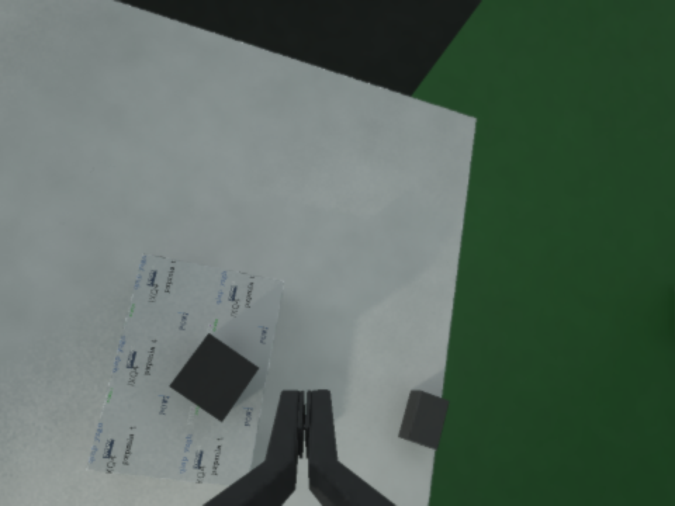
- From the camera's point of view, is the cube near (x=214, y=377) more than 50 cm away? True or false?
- False.
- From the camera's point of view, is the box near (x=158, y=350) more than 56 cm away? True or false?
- False.
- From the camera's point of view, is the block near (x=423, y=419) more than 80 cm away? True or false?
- False.
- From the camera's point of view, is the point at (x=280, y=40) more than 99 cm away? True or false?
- False.
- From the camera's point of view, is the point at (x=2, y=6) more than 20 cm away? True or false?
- True.
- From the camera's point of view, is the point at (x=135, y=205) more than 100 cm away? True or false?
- False.
